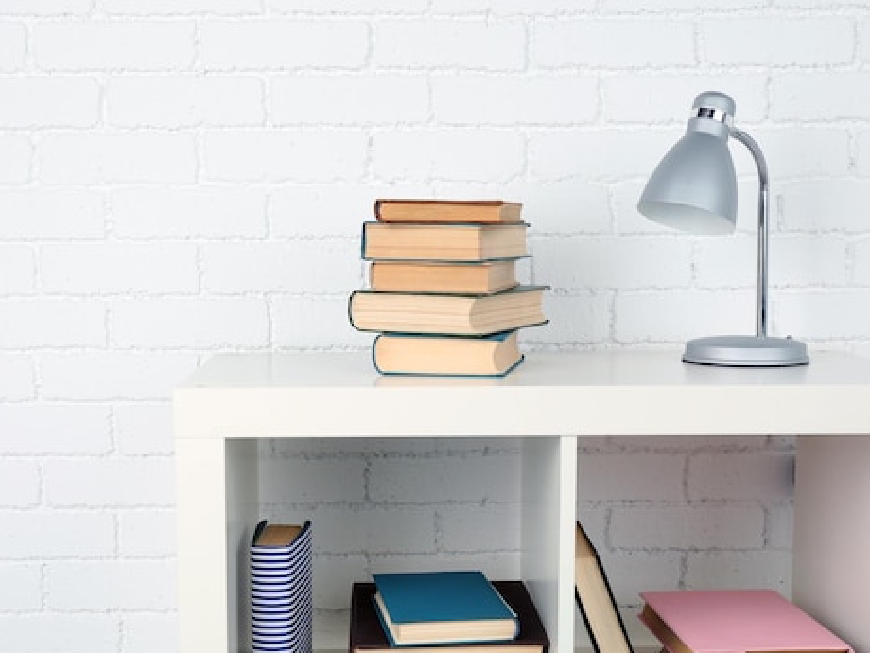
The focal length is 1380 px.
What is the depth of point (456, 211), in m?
1.656
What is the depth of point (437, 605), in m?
1.713
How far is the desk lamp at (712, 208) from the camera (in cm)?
174.8
